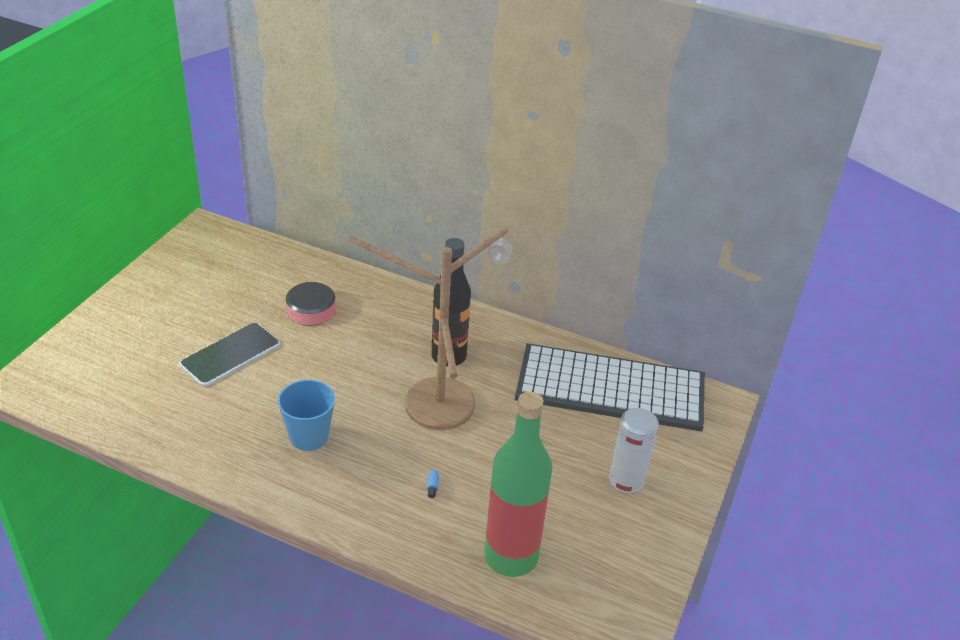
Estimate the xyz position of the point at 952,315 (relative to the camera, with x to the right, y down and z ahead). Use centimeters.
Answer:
(146.3, -1.4, 323.5)

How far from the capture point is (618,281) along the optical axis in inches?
76.14

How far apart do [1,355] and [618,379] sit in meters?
0.988

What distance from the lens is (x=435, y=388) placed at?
65.81 inches

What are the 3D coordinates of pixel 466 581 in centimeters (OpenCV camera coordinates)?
(-1.8, 35.4, 141.2)

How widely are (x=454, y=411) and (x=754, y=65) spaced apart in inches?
27.59

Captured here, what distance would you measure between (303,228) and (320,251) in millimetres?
269

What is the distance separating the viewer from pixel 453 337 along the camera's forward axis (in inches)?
66.59

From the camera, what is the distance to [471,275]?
207.9cm

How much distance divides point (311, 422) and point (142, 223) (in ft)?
2.003

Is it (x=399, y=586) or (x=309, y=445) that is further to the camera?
(x=309, y=445)

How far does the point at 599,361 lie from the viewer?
5.704 ft

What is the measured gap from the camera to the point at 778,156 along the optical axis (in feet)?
5.432

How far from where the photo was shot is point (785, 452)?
275.2 cm

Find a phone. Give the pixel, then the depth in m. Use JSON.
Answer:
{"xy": [229, 354], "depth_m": 1.712}

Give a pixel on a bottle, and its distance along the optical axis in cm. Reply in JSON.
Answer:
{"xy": [519, 494], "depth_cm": 131.1}

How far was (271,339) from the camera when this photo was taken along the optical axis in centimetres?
174.6

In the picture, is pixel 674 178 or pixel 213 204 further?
pixel 213 204

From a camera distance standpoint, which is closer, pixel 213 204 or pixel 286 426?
pixel 286 426
